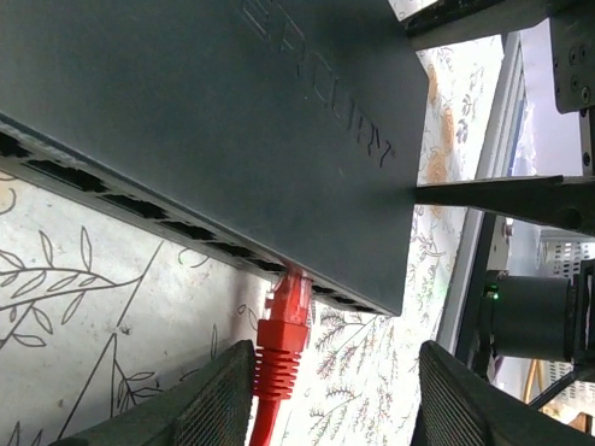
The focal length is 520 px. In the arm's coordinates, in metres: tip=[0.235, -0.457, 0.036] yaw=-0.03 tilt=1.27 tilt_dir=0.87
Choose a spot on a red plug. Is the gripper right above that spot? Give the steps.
Red plug: at (282, 332)
Spot straight below the gripper: (311, 343)
Offset right in the picture ≈ -0.011 m
Offset up in the picture ≈ 0.005 m
Picture right, in the arm's axes = (cos(yaw), sin(yaw)) = (cos(-0.03), sin(-0.03)) = (1.000, -0.030)
Picture up, in the arm's axes = (-sin(yaw), cos(yaw)) = (0.030, 1.000)
Move = offset right × picture right + offset up × picture up = -0.011 × (1.000, -0.030) + 0.005 × (0.030, 1.000) = (-0.011, 0.005) m
New position = tip + move = (0.235, -0.457) + (-0.011, 0.005) = (0.224, -0.452) m
Length of the move = √((-0.011)² + 0.005²) = 0.012 m
Lined up (within 0.02 m)? 0.012 < 0.02, so yes
